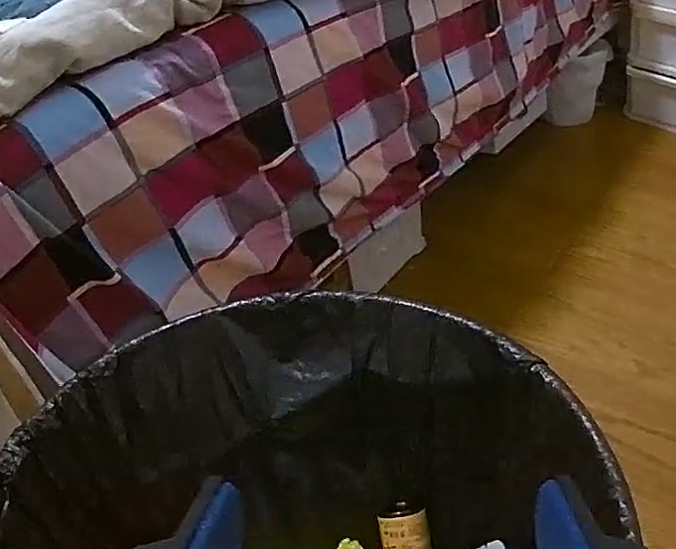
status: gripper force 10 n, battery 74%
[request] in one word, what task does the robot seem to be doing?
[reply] disposal
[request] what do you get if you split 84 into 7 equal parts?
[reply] 12 in each part
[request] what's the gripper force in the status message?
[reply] the gripper force is 10 n.
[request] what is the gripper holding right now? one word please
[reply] nothing
[request] Estimate the distance from the camera to point (117,131).
[reply] 51.1 centimetres from the camera.
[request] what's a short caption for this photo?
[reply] lined bin beside a checkered bed
[request] Which is nearer in depth, the black liner near (290,332) or point (164,260)?
[reply] The black liner near (290,332) is nearer.
